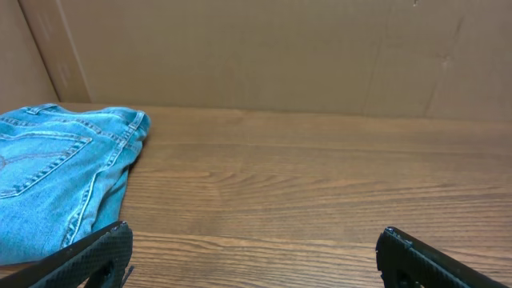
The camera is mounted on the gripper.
Align with the denim: left or right? Answer: left
Camera-to-denim range in centimetres? Answer: roughly 33.8 cm
